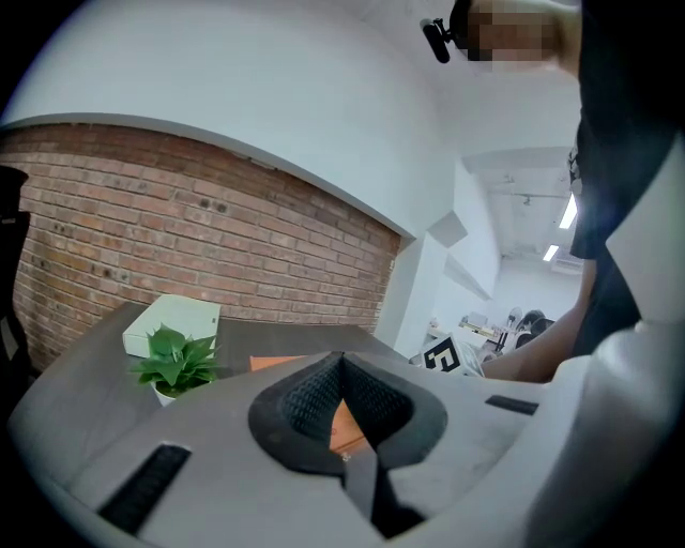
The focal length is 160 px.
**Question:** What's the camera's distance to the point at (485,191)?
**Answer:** 75.4 in

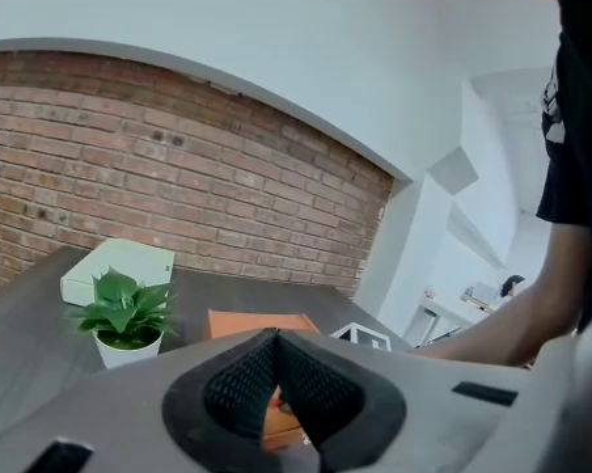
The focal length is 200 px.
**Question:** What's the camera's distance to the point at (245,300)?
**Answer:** 25.3 in

